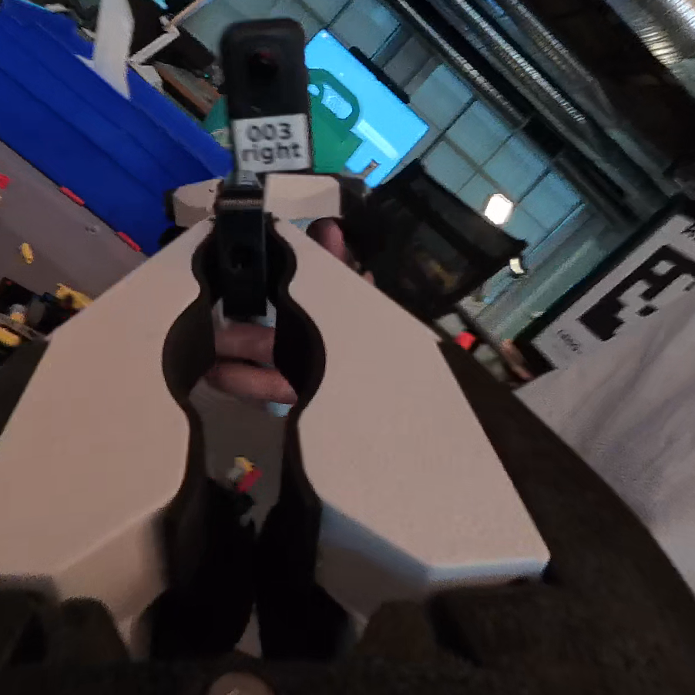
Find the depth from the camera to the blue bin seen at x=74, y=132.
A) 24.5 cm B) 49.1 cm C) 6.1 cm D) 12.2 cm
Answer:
B) 49.1 cm
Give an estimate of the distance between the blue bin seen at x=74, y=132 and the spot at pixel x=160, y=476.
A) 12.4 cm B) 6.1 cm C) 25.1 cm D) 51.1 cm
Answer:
D) 51.1 cm
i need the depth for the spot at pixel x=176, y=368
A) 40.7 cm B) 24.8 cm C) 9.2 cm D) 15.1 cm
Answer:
C) 9.2 cm
